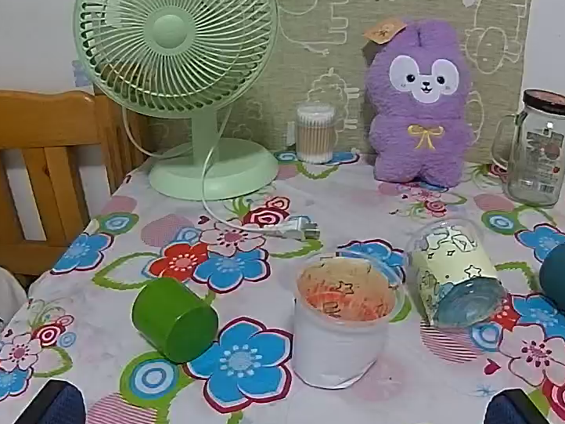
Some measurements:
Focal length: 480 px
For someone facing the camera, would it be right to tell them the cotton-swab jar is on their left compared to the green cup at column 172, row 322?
Yes.
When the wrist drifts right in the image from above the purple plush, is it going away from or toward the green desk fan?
Away from.
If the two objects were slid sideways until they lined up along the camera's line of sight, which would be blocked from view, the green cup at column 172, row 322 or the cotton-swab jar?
The cotton-swab jar.
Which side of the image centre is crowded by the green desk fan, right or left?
Left.
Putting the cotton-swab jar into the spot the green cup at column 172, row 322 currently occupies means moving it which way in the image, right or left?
Left.
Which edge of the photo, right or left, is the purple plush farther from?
Left.
